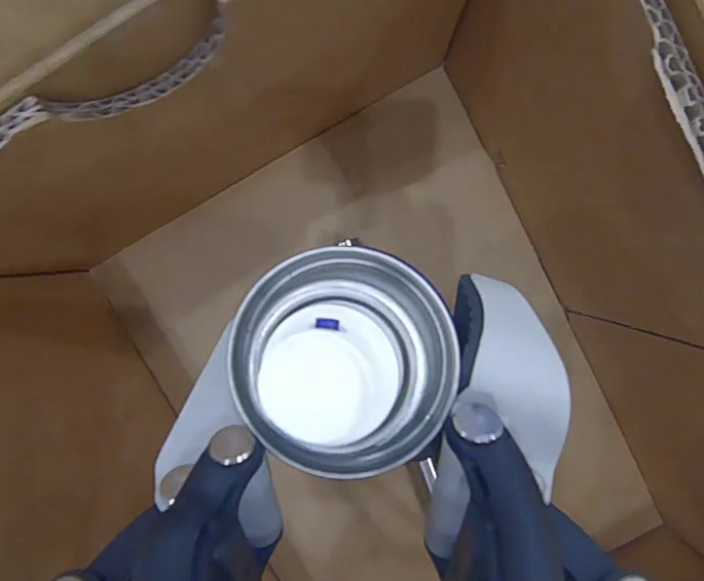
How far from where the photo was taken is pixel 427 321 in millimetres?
96

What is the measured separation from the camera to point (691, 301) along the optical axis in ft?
0.495

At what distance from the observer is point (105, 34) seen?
109mm

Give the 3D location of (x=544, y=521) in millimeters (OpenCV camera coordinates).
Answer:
(29, 36, 73)

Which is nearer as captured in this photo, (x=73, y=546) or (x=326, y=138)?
(x=73, y=546)

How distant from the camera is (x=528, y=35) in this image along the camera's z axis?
0.163m

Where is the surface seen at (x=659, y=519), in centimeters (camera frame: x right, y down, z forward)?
(18.0, 13.7, 27.9)

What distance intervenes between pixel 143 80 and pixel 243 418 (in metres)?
0.095

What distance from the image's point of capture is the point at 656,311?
17.5 centimetres

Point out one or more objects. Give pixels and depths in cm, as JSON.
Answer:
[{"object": "box floor", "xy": [387, 161], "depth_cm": 26.5}, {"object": "box walls", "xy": [599, 145], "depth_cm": 15.8}, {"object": "upright metal can", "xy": [344, 330], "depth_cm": 9.5}]

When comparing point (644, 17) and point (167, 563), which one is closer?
point (167, 563)

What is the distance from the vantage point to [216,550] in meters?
0.080

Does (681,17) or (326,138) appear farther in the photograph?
(326,138)

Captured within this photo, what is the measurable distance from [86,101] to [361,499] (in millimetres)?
242

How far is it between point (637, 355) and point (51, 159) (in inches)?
9.01

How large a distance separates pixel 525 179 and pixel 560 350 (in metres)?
0.102

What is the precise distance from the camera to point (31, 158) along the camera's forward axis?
13.4 centimetres

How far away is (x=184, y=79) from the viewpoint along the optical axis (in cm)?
13.8
